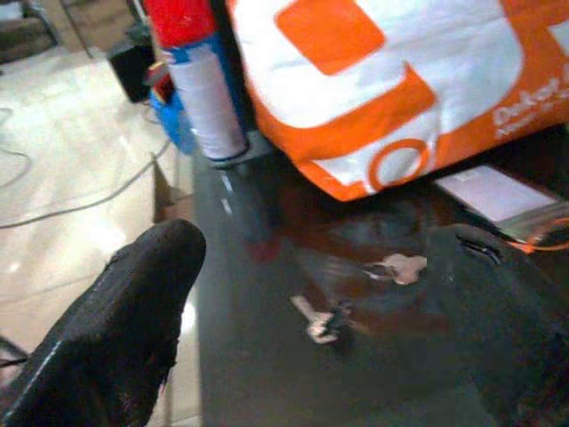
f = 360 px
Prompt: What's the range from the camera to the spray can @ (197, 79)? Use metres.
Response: 0.382

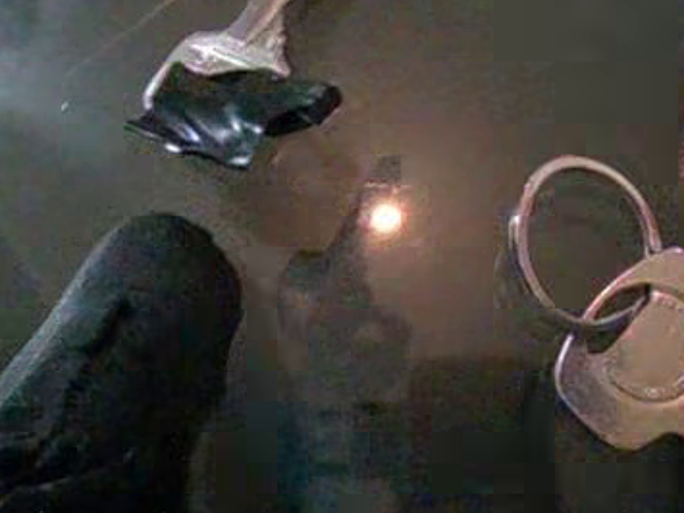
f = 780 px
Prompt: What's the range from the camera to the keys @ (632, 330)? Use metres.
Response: 0.104

